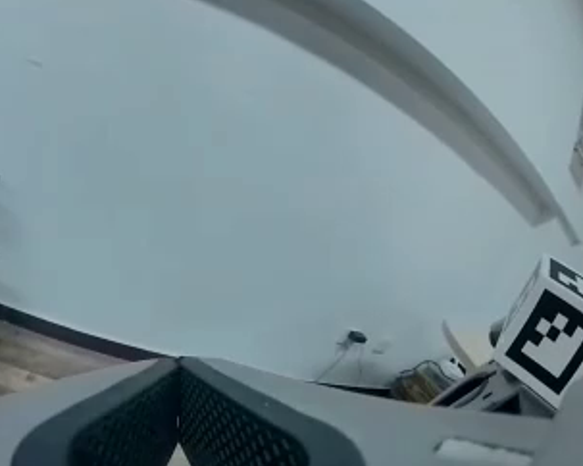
Give me the range from the camera to the spot at column 385, row 49. Give it in mm. 986 millimetres
Give me the range from the camera to the spot at column 151, row 14. Give it in mm. 646 millimetres
Give me the range from the camera to the spot at column 347, row 274. Give it in mm. 1276 millimetres
Give me the range from the camera to the spot at column 143, row 79. Give it in mm. 706 millimetres
Give me the range from the camera to the spot at column 287, row 124. Give it in mm. 940 millimetres
